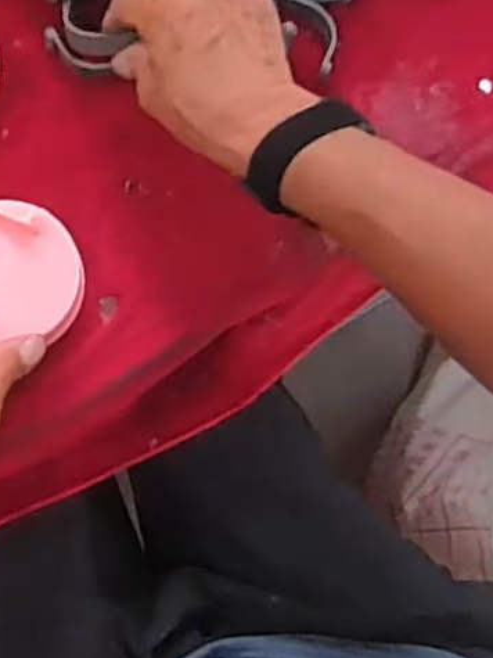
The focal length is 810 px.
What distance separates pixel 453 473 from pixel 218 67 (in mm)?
476

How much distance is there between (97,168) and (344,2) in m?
0.20

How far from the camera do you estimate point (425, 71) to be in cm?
56.7

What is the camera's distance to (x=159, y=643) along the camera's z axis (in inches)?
20.81

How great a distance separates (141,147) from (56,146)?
0.06 m

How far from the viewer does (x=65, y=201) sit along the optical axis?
513 mm

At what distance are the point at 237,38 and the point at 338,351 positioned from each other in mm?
879

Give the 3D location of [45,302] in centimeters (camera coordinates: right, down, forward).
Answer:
(-11.9, -1.5, 46.5)

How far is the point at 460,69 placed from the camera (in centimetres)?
56.9

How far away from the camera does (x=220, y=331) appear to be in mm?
557

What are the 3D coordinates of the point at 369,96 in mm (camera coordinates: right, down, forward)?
(79, -155, 558)

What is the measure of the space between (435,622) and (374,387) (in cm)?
68.8

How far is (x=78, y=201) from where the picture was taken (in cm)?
51.4

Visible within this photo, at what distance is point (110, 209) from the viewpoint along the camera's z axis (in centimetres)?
51.5

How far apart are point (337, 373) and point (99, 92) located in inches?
32.70

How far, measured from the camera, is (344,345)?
127.6 cm

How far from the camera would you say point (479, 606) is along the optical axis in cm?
57.5

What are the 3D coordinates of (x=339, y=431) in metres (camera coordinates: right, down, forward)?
(0.144, 0.164, 1.312)
